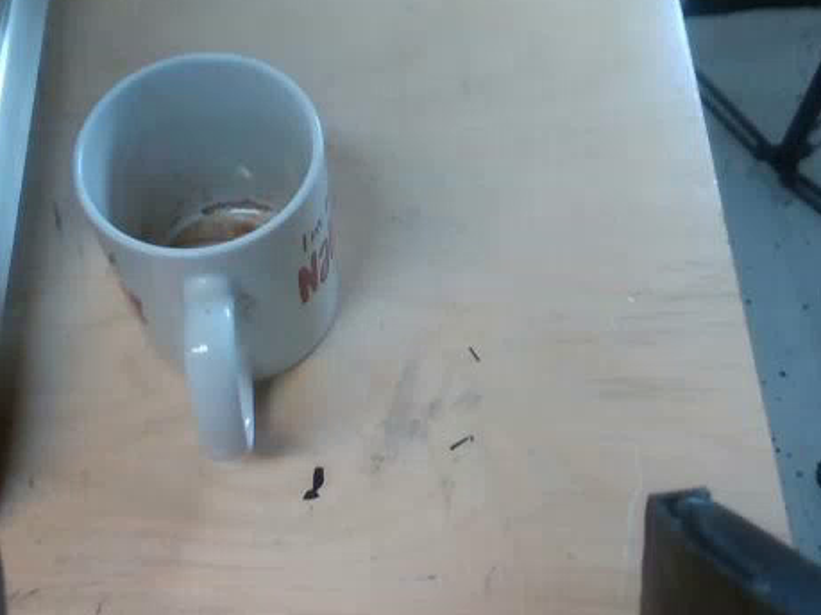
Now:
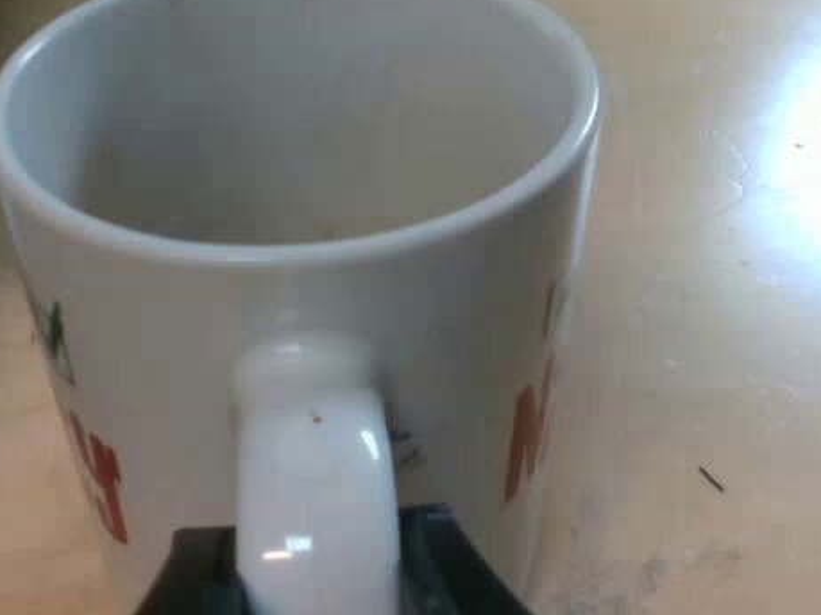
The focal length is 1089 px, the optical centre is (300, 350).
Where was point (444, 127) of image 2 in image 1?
[310, 208]
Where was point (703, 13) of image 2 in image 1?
[542, 3]
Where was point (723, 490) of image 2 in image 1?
[479, 360]
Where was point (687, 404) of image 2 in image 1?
[471, 309]
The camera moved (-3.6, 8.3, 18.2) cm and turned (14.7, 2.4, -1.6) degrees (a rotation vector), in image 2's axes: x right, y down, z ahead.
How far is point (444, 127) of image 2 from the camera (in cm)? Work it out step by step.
In image 1: (310, 208)
Lens distortion: small
With the camera's turn undone = (310, 208) rotated by (-14.7, -2.4, 1.6) degrees = (264, 489)
Parallax in y = 489 − 127 = 362 px
Pixels from centre = 489 − 350 = 139 px
Depth = (focal length × move down − pixels from centre × move ahead) ÷ parallax = (1089 × 8.3 − 139 × 18.2) ÷ 362 = (9038.7 − 2529.8) ÷ 362 = 6508.9 ÷ 362 = 18.0 cm
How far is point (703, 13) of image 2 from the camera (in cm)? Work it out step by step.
In image 1: (542, 3)
Lens distortion: small
With the camera's turn undone = (542, 3) rotated by (-14.7, -2.4, 1.6) degrees = (490, 301)
Parallax in y = 301 − 13 = 288 px
Pixels from centre = 301 − 350 = -49 px
Depth = (focal length × move down − pixels from centre × move ahead) ÷ parallax = (1089 × 8.3 − (-49) × 18.2) ÷ 288 = (9038.7 − (-891.8)) ÷ 288 = 9930.5 ÷ 288 = 34.5 cm
